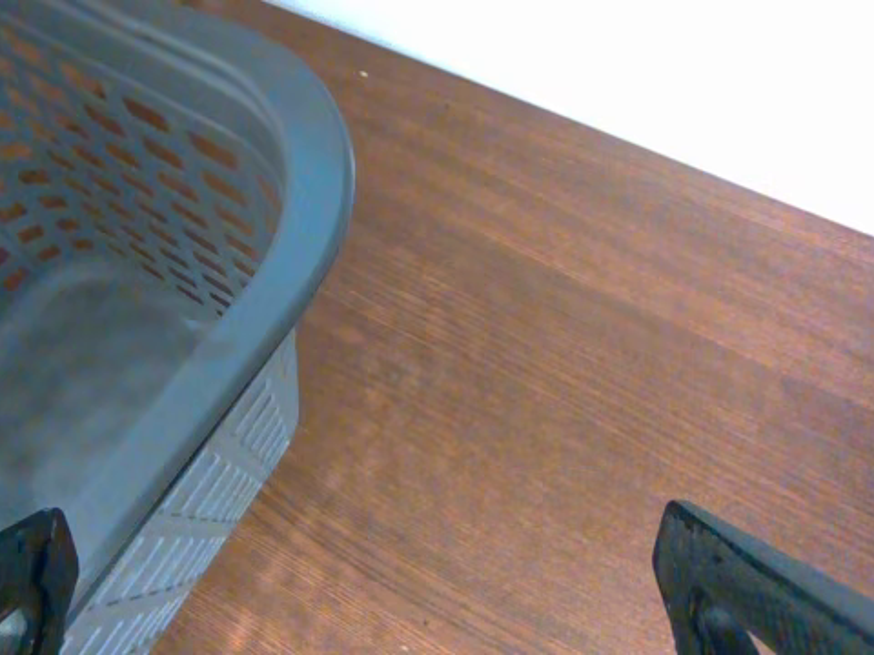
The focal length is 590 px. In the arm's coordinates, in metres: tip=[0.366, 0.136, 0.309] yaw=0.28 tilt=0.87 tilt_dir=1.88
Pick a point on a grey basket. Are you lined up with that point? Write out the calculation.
Grey basket: pixel (314, 201)
Spot straight below the gripper: (384, 576)
Offset right in the image ≈ -0.017 m
Offset up in the image ≈ 0.091 m
Image right, in the arm's axes = (cos(yaw), sin(yaw)) = (cos(0.28), sin(0.28)) = (0.961, 0.276)
Image up, in the arm's axes = (-sin(yaw), cos(yaw)) = (-0.276, 0.961)
Move = offset right × image right + offset up × image up = -0.017 × (0.961, 0.276) + 0.091 × (-0.276, 0.961) = (-0.041, 0.083) m
Goal = tip + move = (0.366, 0.136) + (-0.041, 0.083) = (0.325, 0.219) m
Length of the move = √((-0.041)² + 0.083²) = 0.093 m
Lined up (within 0.02 m)? 0.093 ≥ 0.02, so no
